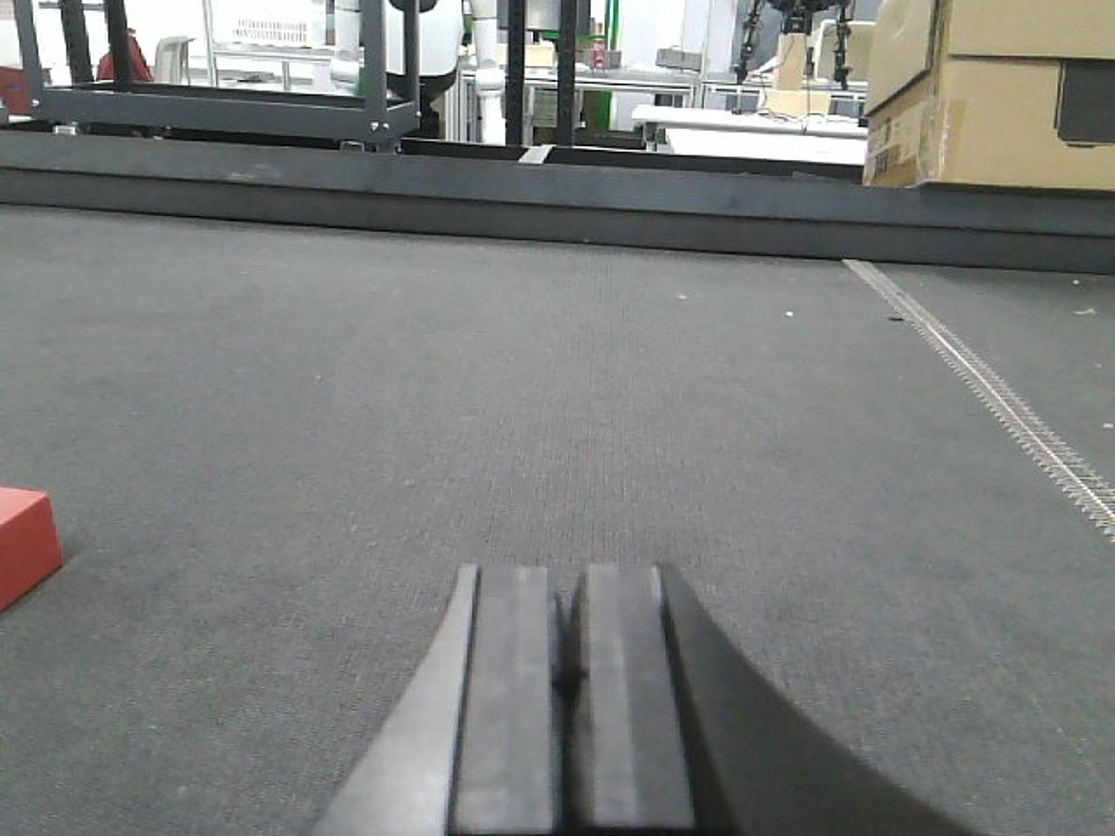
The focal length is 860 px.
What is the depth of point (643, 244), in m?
0.922
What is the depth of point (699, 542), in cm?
39.6
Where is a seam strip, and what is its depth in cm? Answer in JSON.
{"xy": [993, 392], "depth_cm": 58.6}
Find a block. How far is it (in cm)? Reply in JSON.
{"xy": [21, 539], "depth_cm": 33.2}
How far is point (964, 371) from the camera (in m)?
0.618
